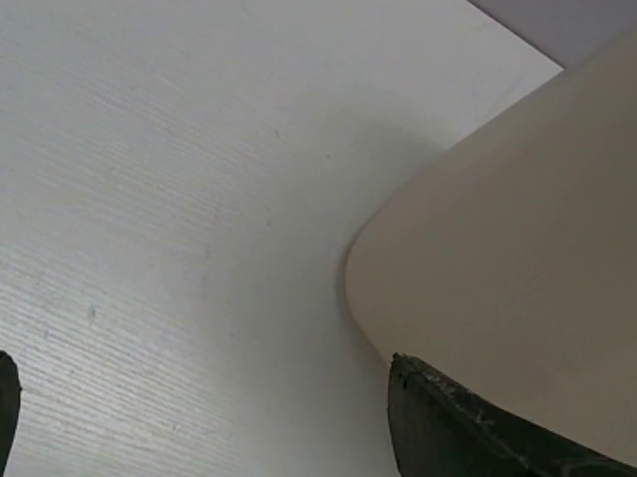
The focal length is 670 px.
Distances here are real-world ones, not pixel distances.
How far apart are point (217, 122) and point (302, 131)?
2.28 inches

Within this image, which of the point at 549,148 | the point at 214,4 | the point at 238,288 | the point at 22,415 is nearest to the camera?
the point at 549,148

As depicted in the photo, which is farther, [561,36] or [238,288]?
[561,36]

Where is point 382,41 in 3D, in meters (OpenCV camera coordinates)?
(0.043, -0.138, 0.489)

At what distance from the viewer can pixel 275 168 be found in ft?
1.343

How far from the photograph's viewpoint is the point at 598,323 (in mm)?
289

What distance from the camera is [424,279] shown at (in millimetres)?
347

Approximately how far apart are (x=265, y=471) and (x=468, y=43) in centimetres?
35.9

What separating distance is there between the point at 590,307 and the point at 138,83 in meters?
0.260

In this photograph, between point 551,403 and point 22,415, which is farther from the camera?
point 551,403

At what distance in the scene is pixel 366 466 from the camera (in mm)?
380

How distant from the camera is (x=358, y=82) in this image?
466 millimetres

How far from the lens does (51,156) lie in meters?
0.339

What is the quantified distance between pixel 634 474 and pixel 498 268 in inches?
8.92

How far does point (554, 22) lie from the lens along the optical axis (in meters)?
0.554

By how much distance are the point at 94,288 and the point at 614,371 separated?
0.802 ft

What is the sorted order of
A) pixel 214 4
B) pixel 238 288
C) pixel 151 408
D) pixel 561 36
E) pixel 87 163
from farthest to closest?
pixel 561 36, pixel 214 4, pixel 238 288, pixel 87 163, pixel 151 408

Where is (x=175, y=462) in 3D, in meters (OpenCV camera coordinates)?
(-0.072, 0.113, 0.322)

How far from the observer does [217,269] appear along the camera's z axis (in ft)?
1.209

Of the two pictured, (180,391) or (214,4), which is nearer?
(180,391)

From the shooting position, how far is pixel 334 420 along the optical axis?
1.240ft

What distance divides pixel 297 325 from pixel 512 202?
0.485ft

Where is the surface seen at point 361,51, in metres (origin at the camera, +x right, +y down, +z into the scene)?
(0.028, -0.127, 0.476)
